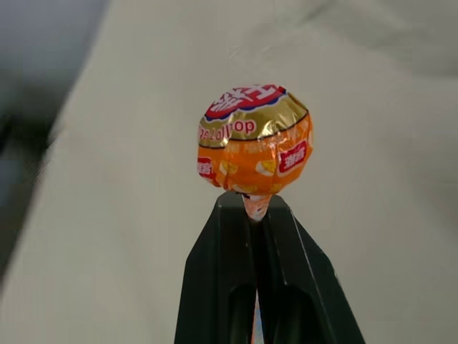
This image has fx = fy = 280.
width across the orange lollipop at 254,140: 28 mm
